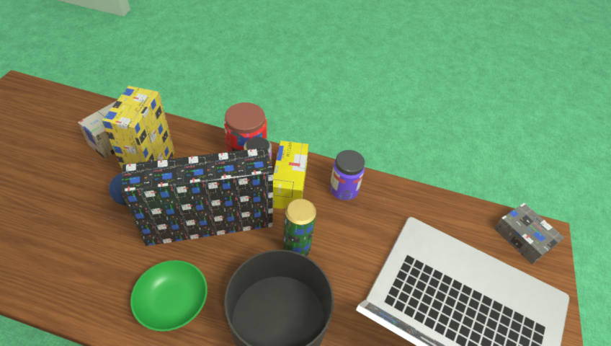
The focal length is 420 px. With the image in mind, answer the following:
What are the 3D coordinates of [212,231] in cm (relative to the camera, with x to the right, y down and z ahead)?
(-18.0, 11.3, 81.6)

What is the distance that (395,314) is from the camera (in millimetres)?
741

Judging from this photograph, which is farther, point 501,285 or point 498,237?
point 498,237

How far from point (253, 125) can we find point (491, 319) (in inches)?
22.41

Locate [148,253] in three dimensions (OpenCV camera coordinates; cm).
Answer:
(-29.5, 15.1, 79.6)

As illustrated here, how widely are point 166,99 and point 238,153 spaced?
1.660m

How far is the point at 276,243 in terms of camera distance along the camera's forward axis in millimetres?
828

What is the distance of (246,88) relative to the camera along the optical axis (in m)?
2.335

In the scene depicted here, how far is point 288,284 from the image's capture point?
771 millimetres

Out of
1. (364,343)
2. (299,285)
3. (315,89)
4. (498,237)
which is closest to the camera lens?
(364,343)

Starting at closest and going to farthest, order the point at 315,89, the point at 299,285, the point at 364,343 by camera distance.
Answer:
the point at 364,343, the point at 299,285, the point at 315,89

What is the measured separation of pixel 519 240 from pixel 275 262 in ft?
1.595

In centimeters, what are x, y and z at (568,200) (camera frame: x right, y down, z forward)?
(123.7, 12.7, 198.6)

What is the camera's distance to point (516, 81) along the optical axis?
253.8 centimetres

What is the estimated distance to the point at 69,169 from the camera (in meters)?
0.907

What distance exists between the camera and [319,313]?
29.19 inches

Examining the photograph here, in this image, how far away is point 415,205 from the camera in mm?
909

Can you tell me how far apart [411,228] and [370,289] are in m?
0.163

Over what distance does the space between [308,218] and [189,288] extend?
9.98 inches

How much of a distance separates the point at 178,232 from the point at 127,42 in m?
2.117

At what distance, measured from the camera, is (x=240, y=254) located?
80.8cm

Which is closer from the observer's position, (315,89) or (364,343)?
(364,343)
